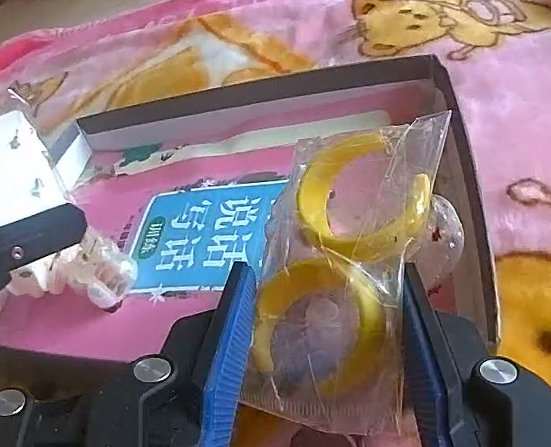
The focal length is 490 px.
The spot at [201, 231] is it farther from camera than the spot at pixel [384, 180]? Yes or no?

yes

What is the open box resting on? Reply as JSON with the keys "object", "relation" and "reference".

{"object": "open box", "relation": "on", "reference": "pink patterned fabric"}

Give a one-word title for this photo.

Packing

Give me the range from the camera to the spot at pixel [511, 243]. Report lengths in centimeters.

22.5 cm

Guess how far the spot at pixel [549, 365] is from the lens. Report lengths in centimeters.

17.5 cm

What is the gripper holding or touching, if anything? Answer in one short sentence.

The gripper is holding a clear plastic packet with yellow rings inside.

